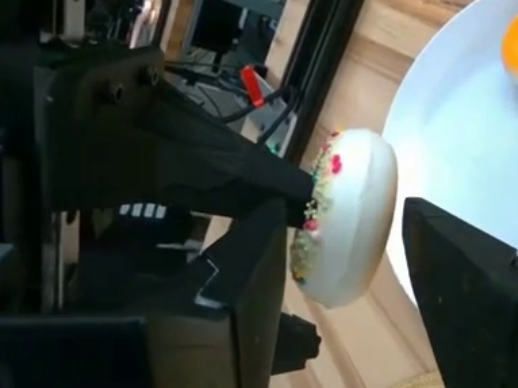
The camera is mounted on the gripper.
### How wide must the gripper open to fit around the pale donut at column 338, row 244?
About 2.0 cm, judging by the image.

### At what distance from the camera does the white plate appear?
The depth is 26.7 cm.

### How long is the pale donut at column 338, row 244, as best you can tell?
Maybe 4.4 cm.

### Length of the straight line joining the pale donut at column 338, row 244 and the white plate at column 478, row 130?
Approximately 19.3 cm.

